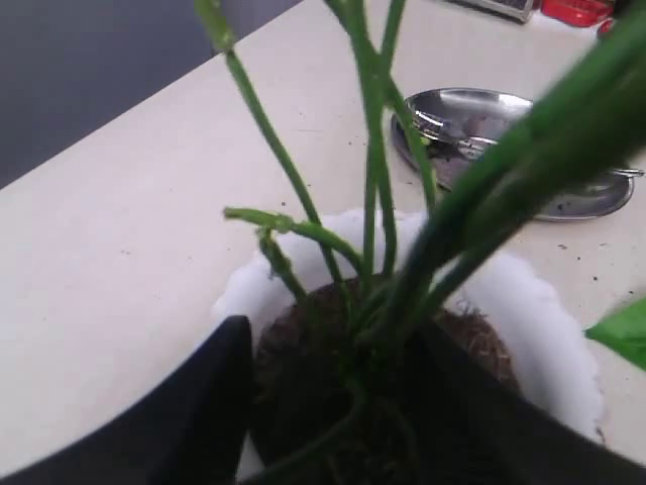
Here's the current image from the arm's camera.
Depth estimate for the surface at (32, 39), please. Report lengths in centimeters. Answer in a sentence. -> It's about 62.7 cm away.
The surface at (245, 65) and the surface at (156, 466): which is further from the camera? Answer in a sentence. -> The surface at (245, 65) sits farther back.
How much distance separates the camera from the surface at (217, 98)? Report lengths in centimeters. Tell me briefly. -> Approximately 44.5 cm.
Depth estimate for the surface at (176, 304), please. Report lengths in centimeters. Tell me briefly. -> Depth: 27.0 cm.
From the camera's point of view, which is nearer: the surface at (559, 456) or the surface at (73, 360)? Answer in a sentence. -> The closer one is the surface at (559, 456).
